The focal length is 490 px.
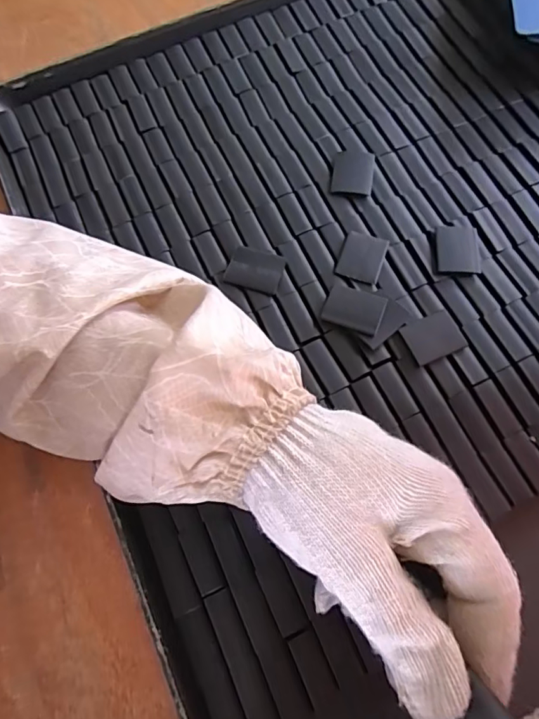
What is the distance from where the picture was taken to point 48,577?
0.873 ft

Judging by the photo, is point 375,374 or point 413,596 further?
point 375,374

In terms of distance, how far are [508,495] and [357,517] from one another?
0.130 m

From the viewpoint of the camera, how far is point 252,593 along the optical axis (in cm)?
24.8

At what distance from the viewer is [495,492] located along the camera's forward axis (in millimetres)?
261

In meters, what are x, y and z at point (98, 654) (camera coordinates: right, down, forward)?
(-0.089, 0.153, 0.254)

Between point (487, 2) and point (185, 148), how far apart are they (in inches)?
9.92

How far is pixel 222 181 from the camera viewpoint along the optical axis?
0.329 m

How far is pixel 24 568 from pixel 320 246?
0.830 feet

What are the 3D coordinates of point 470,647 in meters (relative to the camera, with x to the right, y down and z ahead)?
(0.072, 0.103, 0.176)

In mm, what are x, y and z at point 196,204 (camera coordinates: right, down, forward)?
(-48, -102, 322)

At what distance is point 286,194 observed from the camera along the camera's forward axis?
0.324m

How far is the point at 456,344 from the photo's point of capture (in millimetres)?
281

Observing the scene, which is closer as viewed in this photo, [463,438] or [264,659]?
[264,659]

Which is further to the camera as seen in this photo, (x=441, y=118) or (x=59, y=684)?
(x=441, y=118)

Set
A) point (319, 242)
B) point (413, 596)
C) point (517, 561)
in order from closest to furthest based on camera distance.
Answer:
point (413, 596), point (517, 561), point (319, 242)

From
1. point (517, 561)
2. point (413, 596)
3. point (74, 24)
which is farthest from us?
point (74, 24)

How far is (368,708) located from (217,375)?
7.06 inches

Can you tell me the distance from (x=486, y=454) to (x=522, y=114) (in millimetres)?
239

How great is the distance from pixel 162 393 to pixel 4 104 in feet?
0.992

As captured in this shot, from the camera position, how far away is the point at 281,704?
23.2cm

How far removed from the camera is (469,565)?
0.567 ft

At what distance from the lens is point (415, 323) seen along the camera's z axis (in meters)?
0.286
